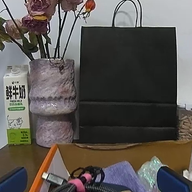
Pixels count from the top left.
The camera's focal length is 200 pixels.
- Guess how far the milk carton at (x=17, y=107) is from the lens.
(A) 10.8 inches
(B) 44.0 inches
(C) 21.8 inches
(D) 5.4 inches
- (C)
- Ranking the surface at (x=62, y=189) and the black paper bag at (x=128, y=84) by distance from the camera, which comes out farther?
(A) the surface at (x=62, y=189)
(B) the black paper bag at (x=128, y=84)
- (B)
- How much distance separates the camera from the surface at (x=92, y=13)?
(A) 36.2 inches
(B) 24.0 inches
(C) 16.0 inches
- (B)
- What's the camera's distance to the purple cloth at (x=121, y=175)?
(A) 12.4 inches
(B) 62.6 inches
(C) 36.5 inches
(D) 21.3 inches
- (A)
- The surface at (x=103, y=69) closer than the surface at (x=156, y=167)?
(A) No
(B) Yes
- (A)
